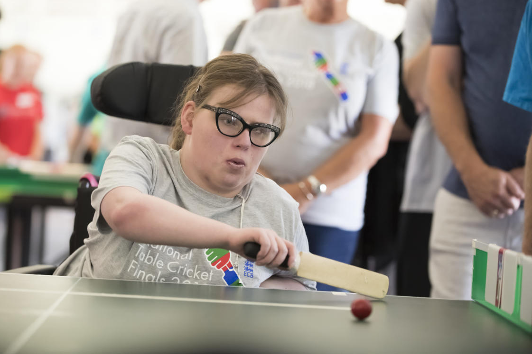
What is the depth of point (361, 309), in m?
2.074
